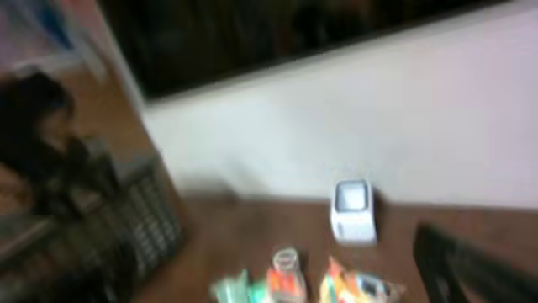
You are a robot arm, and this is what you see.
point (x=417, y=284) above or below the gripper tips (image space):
Below.
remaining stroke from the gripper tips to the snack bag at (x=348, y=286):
0.244 m.
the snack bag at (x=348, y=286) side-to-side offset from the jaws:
Right by 0.134 m.
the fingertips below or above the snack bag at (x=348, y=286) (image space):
Above.
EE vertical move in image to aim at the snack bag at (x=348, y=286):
Down.
